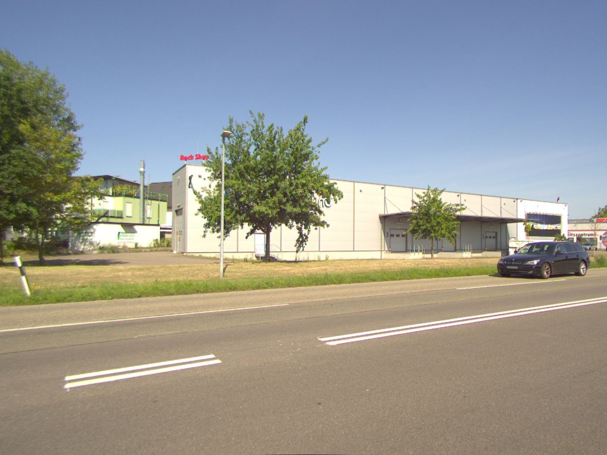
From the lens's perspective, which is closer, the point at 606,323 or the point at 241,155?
the point at 606,323

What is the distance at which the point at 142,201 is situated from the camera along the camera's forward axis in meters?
54.9

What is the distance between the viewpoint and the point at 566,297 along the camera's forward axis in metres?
8.63

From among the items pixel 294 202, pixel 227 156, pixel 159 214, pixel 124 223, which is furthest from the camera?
pixel 159 214

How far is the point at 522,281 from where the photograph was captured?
40.0 feet

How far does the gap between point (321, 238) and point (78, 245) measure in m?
28.6

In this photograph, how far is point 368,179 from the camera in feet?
156

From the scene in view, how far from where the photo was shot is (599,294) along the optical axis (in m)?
9.21

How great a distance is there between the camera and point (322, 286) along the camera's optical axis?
11572mm

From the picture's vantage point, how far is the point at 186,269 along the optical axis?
50.1 ft

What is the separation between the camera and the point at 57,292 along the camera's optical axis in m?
9.19

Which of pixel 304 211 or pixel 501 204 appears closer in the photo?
pixel 304 211

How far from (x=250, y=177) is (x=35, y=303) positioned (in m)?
12.9

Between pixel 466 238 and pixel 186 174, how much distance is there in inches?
1669

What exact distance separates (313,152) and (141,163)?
4211 cm

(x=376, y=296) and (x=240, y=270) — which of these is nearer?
(x=376, y=296)

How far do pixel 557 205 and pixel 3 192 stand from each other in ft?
267

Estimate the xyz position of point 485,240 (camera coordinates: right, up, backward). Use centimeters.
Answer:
(2922, -202, -5964)

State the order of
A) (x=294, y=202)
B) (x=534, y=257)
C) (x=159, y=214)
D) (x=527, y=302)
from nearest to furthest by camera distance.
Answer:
(x=527, y=302), (x=534, y=257), (x=294, y=202), (x=159, y=214)

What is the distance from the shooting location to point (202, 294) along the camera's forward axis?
979cm

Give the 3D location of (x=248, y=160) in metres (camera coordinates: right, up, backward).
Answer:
(-2.88, 3.34, -19.54)

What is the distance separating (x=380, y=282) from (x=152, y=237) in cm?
4261

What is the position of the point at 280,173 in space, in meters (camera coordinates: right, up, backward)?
(-1.43, 3.27, -23.53)
